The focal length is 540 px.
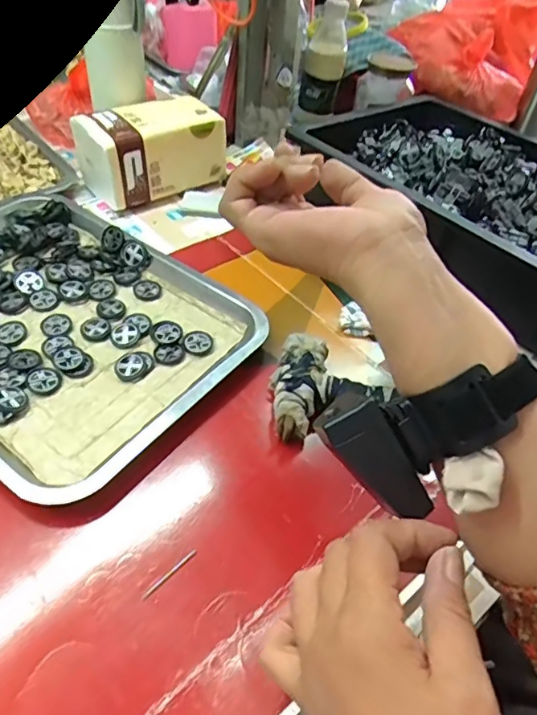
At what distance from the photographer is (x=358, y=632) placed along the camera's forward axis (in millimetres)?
227

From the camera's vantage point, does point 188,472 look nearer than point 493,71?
Yes

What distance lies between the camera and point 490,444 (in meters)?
0.258

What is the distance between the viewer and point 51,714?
301 millimetres

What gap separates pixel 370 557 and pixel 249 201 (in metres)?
0.207

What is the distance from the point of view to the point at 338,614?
0.238m

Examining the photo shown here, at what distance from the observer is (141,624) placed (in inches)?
13.24

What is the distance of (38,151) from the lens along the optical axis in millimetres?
699

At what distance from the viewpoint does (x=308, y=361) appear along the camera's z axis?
460mm

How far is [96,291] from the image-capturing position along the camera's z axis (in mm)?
542

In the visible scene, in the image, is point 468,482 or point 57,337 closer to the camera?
point 468,482

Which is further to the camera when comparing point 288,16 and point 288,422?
point 288,16

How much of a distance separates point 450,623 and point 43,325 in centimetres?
41.9

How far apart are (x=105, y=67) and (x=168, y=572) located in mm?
576

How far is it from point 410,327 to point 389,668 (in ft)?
0.489

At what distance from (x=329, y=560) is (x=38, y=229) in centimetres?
47.9

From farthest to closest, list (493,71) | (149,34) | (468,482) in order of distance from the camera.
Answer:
1. (149,34)
2. (493,71)
3. (468,482)

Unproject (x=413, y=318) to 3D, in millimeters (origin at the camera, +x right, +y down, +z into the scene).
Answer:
(71, -19, 267)

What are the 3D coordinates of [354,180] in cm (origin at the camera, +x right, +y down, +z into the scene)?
(5.7, -11.8, 36.1)

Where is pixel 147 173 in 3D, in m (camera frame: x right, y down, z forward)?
(-0.140, -0.213, 0.630)

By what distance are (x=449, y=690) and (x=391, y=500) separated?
0.091 meters

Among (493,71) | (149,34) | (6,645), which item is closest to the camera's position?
(6,645)

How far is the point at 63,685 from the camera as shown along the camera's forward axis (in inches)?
12.24
